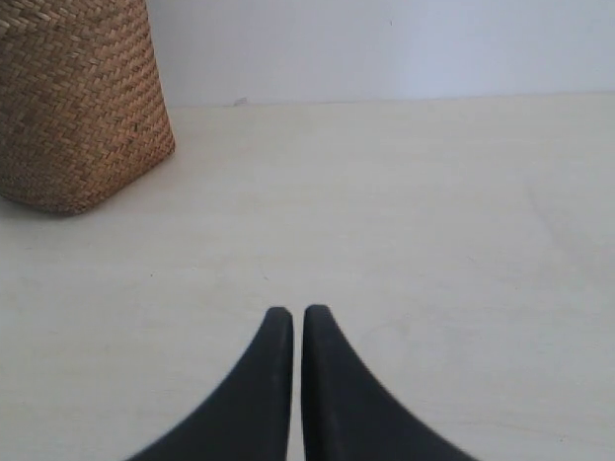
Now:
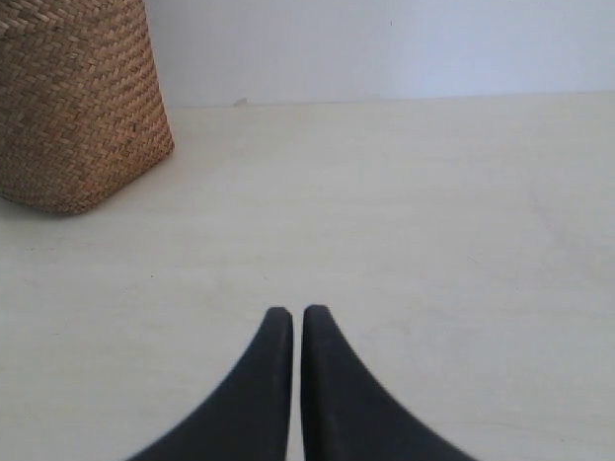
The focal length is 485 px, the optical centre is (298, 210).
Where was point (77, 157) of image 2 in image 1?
[78, 157]
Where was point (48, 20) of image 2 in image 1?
[50, 19]
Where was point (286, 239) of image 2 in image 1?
[287, 239]
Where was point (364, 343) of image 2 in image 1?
[366, 343]
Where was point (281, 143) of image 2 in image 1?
[283, 143]
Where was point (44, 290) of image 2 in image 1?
[45, 290]
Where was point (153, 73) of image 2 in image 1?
[155, 73]
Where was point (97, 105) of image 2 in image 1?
[98, 104]
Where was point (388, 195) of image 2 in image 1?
[389, 196]
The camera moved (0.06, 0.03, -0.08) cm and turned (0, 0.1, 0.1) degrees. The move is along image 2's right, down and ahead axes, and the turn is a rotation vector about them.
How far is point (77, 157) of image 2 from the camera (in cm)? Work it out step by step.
Match in image 1: (78, 157)
Lens distortion: small
Without the rotation = (78, 157) rotated by (0, -0.1, -0.1) degrees = (77, 157)
Disparity in x = 77 − 77 = 0 px, too small to triangulate
Depth ≈ 48.0 cm
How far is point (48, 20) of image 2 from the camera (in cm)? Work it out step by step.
Match in image 1: (50, 19)
Lens distortion: small
Without the rotation = (50, 19) rotated by (0, -0.1, -0.1) degrees = (49, 19)
Disparity in x = 49 − 48 = 1 px, too small to triangulate
Depth ≈ 41.0 cm
